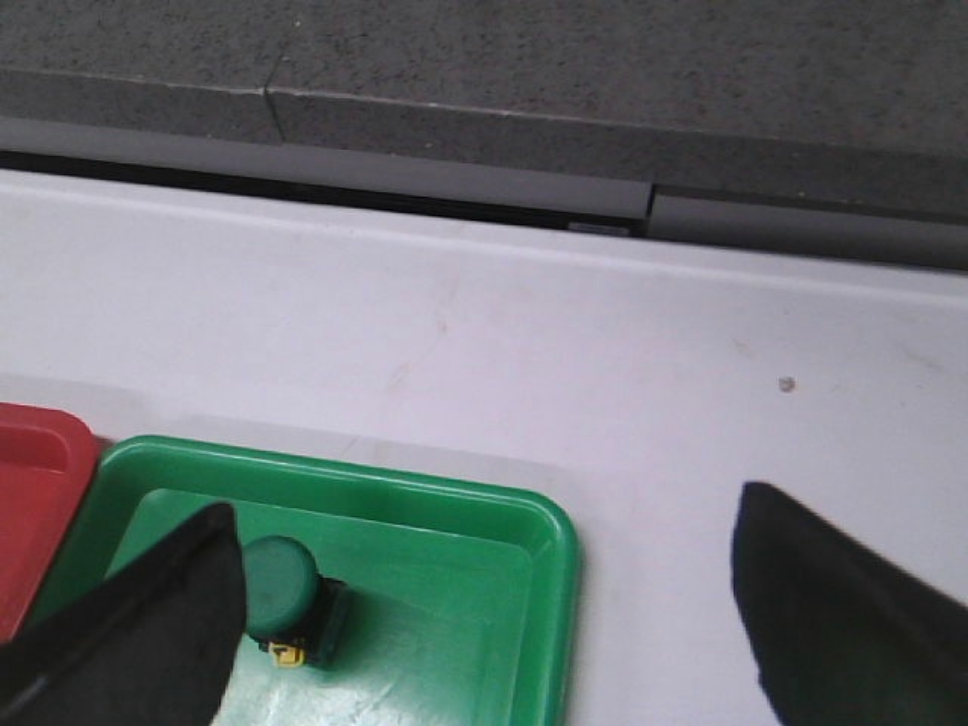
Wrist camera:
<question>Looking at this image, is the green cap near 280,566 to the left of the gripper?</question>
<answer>Yes</answer>
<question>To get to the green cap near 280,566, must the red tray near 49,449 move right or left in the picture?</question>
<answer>Right</answer>
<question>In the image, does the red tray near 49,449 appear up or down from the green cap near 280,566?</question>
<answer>Up</answer>
